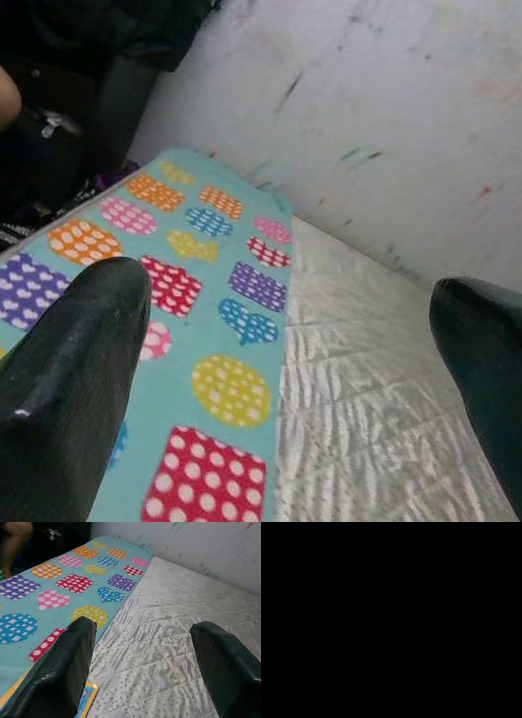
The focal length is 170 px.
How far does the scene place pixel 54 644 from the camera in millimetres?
68

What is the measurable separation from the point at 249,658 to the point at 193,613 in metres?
0.799

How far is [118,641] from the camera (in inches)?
22.20

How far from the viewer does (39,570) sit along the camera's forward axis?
0.749m

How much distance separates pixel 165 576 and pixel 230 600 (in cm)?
43.1

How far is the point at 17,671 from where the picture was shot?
402 mm

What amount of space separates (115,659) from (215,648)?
456 mm

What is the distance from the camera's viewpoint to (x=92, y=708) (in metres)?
0.391

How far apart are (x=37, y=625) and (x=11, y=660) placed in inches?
5.48

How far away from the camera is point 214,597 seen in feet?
3.301

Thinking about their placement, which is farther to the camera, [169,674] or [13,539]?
[13,539]

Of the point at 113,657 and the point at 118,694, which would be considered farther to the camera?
the point at 113,657

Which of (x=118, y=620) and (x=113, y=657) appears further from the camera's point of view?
(x=118, y=620)

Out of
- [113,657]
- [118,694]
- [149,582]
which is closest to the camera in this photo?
[118,694]

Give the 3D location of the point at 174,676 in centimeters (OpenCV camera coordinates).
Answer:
(13.8, 17.9, 51.7)

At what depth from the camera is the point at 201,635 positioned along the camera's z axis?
3.56 inches

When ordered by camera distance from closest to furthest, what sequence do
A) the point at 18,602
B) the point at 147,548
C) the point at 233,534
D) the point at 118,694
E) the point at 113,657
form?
the point at 118,694 → the point at 113,657 → the point at 18,602 → the point at 233,534 → the point at 147,548

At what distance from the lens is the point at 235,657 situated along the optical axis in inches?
2.51

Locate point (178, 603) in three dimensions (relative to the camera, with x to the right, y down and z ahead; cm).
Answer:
(24.3, -7.8, 84.3)

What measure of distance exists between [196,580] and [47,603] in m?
0.947

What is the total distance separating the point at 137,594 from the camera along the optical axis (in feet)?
2.662

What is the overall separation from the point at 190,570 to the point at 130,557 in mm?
466

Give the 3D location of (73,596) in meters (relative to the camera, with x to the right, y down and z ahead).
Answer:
(-0.232, -0.090, 0.673)
